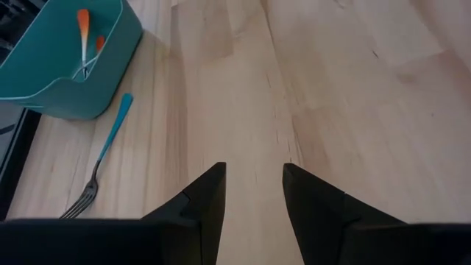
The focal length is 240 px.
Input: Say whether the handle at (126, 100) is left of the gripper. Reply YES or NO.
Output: YES
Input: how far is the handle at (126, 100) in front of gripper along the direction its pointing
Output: About 21.6 cm along the axis.
